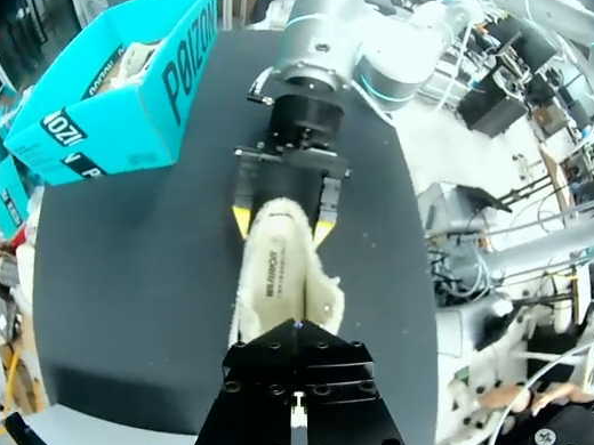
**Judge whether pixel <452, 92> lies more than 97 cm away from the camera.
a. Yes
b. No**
a

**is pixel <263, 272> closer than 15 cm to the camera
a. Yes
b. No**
b

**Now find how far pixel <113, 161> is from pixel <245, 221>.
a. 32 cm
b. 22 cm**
b

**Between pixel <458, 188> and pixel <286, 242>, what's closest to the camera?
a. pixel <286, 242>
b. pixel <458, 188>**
a

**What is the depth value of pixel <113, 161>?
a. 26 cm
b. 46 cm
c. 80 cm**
a

